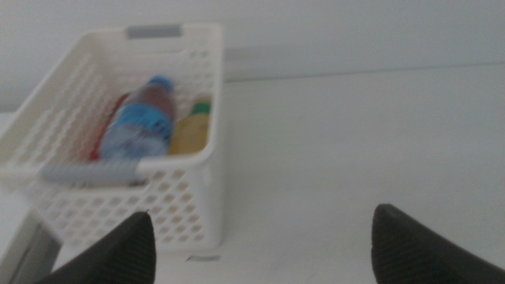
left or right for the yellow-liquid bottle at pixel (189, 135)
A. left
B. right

A

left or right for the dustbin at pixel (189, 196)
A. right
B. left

B

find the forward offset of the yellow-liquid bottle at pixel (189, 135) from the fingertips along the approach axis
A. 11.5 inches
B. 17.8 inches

A

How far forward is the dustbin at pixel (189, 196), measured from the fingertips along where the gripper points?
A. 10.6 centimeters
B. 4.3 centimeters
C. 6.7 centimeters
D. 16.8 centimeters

D

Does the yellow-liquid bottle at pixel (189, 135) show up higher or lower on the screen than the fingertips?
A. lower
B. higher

B

